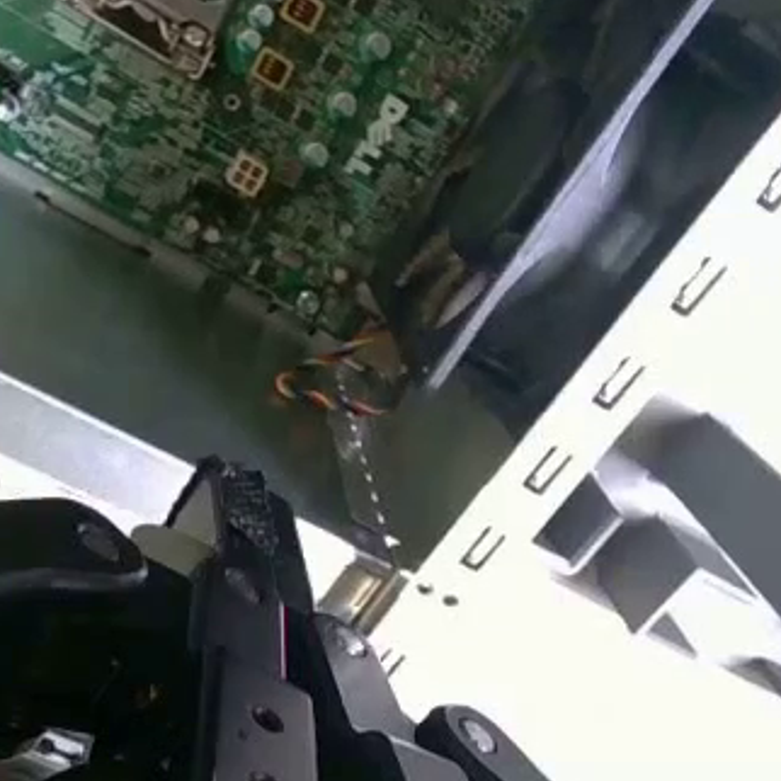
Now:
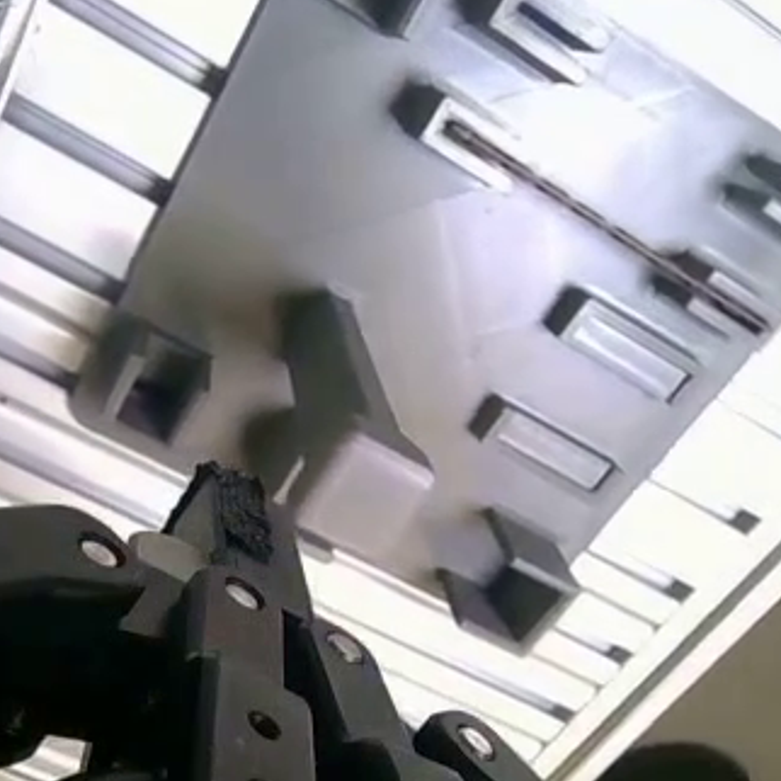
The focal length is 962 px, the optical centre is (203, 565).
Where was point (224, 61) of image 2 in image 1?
hidden
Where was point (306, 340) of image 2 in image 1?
[702, 466]
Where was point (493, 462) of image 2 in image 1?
out of view
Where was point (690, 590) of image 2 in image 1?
out of view
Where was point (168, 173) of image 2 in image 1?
hidden
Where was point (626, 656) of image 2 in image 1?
out of view
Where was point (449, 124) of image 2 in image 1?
out of view
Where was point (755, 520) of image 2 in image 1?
out of view
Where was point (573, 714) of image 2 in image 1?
out of view
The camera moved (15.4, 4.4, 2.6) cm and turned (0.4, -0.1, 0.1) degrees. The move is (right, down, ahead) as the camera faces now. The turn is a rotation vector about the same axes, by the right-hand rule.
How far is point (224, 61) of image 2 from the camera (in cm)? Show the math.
Same point in image 1: hidden, so can't triangulate
Depth ≈ 31.1 cm
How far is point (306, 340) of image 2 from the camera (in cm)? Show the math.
Same point in image 1: (702, 466)
Lens distortion: small
With the camera's turn undone = (702, 466) rotated by (-0.4, 0.1, -0.1) degrees = (704, 472)
Disparity in x = 704 - 306 = 398 px
Pixels from centre = 704 - 203 = 501 px
Depth = (focal length * move right - pixels from centre * move ahead) / disparity = (962 * 15.4 - 501 * 2.6) / 398 = (14814.8 - 1302.6) / 398 = 13512.2 / 398 = 34.0 cm
